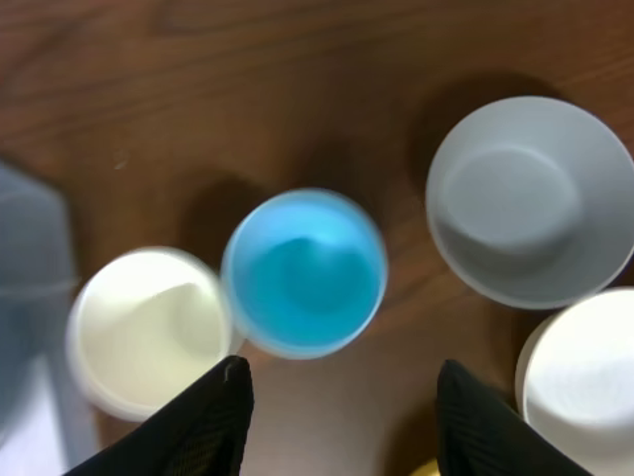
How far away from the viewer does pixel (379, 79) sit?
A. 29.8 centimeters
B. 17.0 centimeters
A
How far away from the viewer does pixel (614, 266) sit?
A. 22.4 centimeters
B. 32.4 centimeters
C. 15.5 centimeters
A
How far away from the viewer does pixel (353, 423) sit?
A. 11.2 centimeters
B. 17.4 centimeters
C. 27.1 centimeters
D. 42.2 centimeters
C
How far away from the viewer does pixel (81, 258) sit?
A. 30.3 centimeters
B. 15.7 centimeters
A
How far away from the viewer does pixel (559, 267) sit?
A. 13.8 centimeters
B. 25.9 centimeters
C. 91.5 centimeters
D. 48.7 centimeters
B
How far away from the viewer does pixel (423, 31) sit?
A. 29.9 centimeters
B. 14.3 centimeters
A
